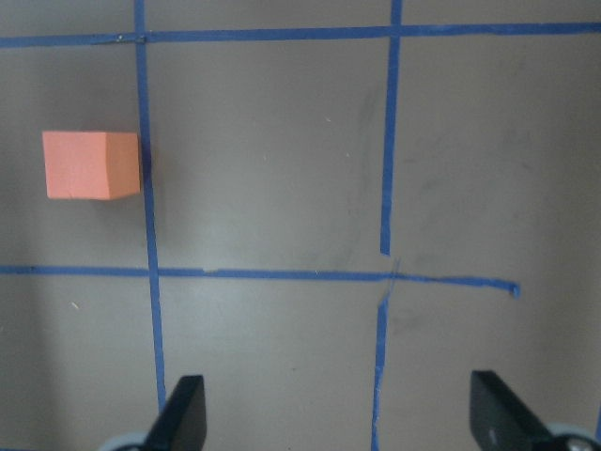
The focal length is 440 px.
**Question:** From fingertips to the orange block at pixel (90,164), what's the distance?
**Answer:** 32.6cm

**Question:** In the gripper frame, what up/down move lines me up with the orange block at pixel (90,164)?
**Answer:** up 8.9cm

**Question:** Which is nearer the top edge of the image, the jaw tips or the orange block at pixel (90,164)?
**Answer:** the orange block at pixel (90,164)

